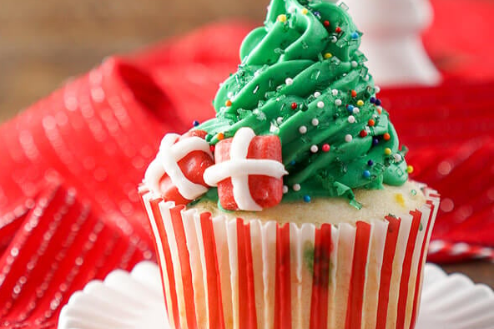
1. Next: the surface at <33, 284> or the cupcake wrapper near <290, 285>, which is closer to the camera?
the cupcake wrapper near <290, 285>
2. The surface at <455, 129> vs the green frosting swirl near <312, 101>: is the first one nearer the camera? Answer yes or no.
no
3. Distance from camera to the cupcake near <292, 201>: does it exceed 18 centimeters? Answer yes or no.
yes
4. What distance is the surface at <85, 100> from the camera at (centimetres)? Round it.
62 centimeters
5. What's the camera's distance to the red candy present near <247, 171> (centimetres)? Round it.
42 centimeters
6. Depth estimate for the surface at <40, 226>, please. Answer in centimetres. Round it.
53 centimeters
7. dist the green frosting swirl near <312, 101> to the cupcake wrapper near <290, 285> (centimetres)? Round it.
5 centimeters
